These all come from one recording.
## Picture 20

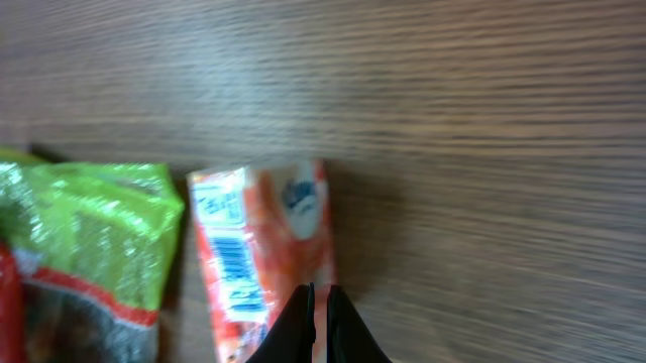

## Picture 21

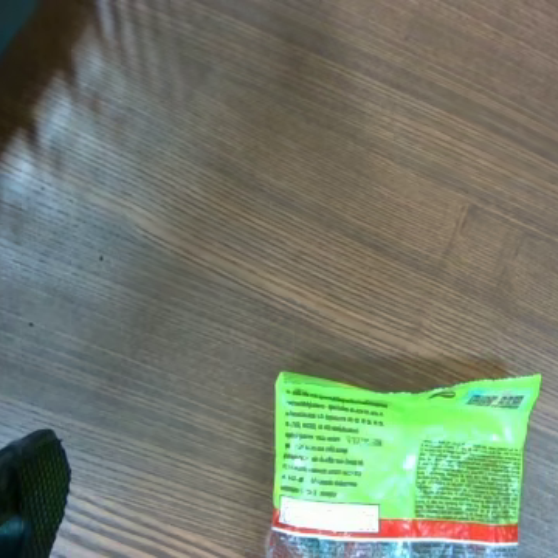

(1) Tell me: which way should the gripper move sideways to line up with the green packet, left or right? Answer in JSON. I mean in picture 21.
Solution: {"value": "right"}
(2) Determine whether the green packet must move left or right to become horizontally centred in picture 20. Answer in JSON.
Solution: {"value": "right"}
